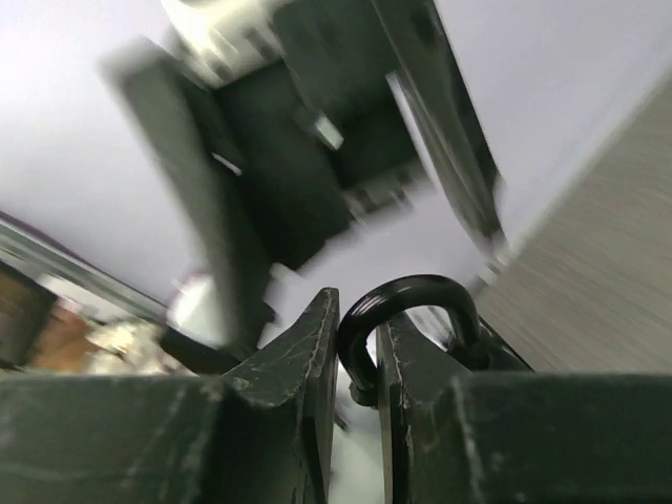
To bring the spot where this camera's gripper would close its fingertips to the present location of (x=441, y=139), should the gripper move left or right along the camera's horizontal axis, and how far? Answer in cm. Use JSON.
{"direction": "right", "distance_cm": 2.2}

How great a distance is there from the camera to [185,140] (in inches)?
6.37

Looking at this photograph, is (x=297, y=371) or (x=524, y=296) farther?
(x=524, y=296)

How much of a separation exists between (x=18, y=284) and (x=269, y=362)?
54.8 cm

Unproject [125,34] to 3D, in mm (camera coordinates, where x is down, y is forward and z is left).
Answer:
(-266, 569, 256)

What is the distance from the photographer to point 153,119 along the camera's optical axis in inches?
6.57

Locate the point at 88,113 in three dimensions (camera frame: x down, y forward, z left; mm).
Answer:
(-175, 593, 312)

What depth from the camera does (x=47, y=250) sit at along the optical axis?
0.629 meters

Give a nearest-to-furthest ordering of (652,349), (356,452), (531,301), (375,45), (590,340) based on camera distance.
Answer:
(375,45) < (652,349) < (590,340) < (531,301) < (356,452)

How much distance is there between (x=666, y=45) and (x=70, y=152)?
0.913 meters

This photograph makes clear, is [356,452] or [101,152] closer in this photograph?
[101,152]

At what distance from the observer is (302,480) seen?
0.215 ft

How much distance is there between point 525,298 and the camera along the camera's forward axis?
623 mm

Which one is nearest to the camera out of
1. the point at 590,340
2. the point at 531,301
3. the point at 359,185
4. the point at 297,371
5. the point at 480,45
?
the point at 297,371

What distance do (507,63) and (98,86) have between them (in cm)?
56.9

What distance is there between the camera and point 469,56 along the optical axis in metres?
0.656

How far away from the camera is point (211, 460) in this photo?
1.40 inches

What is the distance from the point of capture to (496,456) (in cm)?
3.1

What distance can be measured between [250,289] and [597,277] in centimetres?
52.4

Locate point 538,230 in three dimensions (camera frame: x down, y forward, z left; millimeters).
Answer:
(-33, 680, -313)

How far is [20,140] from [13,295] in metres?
0.199

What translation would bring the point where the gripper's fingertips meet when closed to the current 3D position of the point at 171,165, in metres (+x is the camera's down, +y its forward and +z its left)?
(-0.047, 0.010, 0.064)

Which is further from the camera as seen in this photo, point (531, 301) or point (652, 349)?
point (531, 301)

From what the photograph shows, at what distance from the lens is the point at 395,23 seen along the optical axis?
0.486ft

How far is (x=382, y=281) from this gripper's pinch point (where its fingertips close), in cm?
61.4

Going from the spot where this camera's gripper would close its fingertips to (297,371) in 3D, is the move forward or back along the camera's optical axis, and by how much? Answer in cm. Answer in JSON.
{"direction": "back", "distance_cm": 6.5}

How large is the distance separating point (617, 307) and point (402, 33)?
48.5 cm
